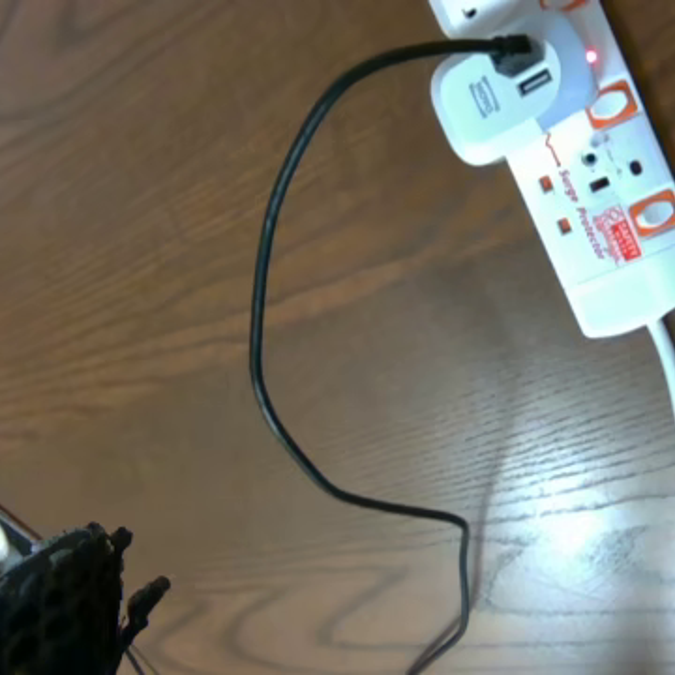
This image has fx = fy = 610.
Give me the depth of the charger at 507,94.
25.9 cm.
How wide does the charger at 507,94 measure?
3.8 cm.
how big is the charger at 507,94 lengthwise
6.6 cm.
